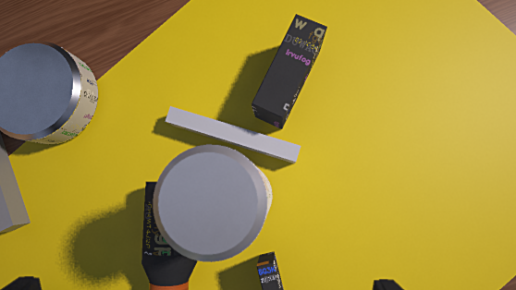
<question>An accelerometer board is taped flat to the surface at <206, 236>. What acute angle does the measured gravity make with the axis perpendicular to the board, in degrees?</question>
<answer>0</answer>
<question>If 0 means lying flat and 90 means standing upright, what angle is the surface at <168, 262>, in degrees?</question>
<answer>16</answer>
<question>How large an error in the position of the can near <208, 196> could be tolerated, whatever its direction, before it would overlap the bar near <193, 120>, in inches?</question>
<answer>0.5</answer>
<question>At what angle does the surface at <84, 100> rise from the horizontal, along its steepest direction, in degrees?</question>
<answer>90</answer>
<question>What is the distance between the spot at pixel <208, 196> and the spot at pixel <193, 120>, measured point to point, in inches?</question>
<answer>5.2</answer>
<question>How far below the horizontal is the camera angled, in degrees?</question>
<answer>82</answer>
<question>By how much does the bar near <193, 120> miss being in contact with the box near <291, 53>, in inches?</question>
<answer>0.5</answer>
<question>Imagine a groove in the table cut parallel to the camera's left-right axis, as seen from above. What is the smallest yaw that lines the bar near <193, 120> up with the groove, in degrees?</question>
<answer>18</answer>
